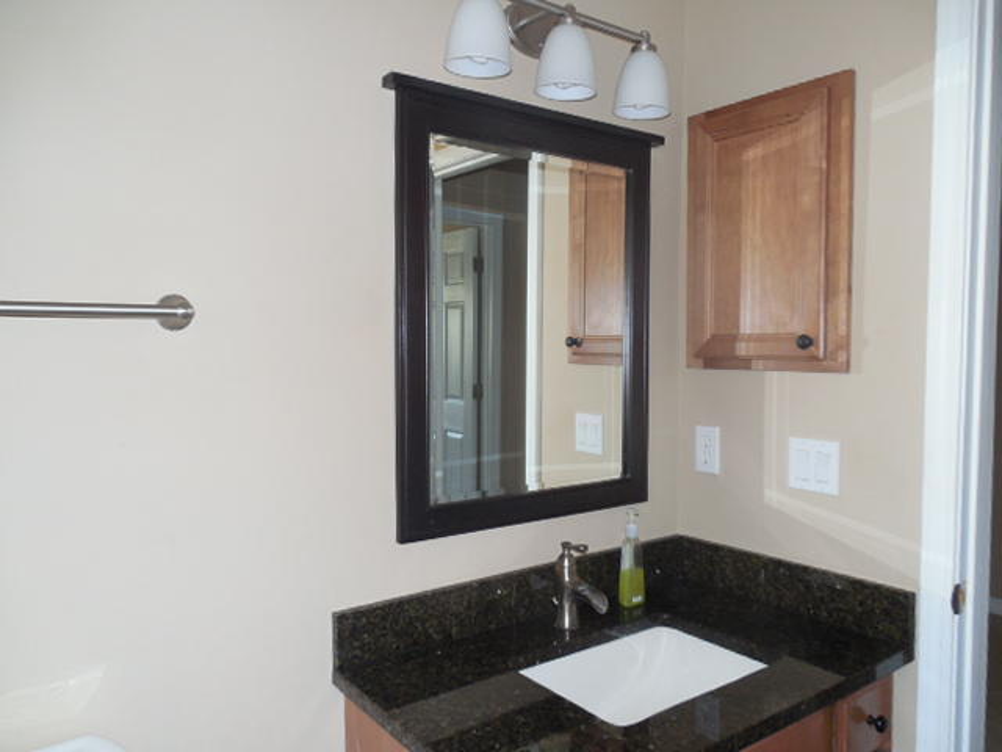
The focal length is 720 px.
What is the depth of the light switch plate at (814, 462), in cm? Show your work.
Opposite edges: (814, 438), (815, 493)
True size ≈ 12.1 cm
Apparent size = √((815 − 814)² + (493 − 438)²) = 55 px
Distance = focal length × true size / apparent size = 720 × 12.1 / 55 = 158.4 cm
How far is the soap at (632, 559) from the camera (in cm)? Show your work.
Opposite edges: (632, 510), (631, 609)
True size ≈ 22.8 cm
Apparent size = √((632 − 631)² + (609 − 510)²) = 99 px
Distance = focal length × true size / apparent size = 720 × 22.8 / 99 = 165.8 cm
